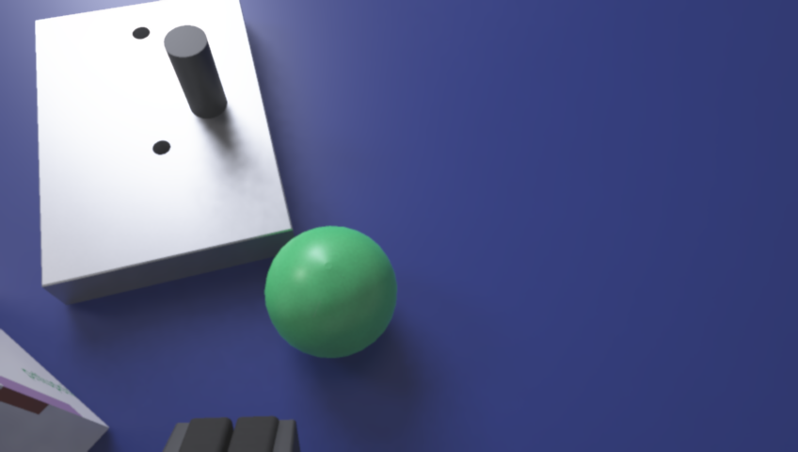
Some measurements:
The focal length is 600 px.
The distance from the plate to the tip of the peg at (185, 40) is 3.3 cm.
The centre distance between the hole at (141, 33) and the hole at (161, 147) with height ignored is 5.9 cm.
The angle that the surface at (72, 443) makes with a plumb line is 0°.
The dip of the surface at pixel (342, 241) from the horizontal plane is 28°.
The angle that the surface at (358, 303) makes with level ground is 38°.
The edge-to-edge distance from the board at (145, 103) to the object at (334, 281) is 0.7 cm.
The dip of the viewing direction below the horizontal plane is 63°.
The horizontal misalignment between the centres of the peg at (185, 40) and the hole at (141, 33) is 4.8 cm.
